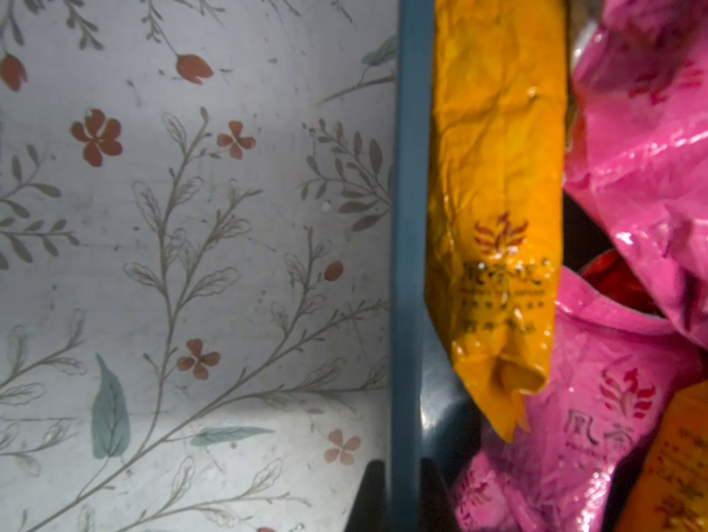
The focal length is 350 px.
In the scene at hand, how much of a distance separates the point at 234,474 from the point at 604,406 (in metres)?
0.129

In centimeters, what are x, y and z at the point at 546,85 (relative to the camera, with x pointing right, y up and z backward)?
(4.0, 3.5, -6.9)

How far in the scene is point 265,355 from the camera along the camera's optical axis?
0.439 feet

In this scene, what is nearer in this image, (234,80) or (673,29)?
(673,29)

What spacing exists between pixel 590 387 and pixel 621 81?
0.070 m

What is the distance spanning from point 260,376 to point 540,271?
106 mm

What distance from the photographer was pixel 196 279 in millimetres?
134

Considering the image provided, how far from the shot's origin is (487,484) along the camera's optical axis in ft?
0.311

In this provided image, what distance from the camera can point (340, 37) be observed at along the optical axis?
132 millimetres

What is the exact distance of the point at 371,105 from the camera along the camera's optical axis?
0.432 ft

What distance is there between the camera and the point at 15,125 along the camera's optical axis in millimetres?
133

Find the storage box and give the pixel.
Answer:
[406, 186]

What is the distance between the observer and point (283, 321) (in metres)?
0.134

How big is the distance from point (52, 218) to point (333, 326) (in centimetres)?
10.2

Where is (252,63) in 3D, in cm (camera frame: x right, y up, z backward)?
(-3.5, 6.7, -13.2)

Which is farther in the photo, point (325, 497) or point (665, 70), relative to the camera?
point (325, 497)

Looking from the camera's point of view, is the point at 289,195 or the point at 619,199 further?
the point at 289,195

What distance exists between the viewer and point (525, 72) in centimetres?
6.9
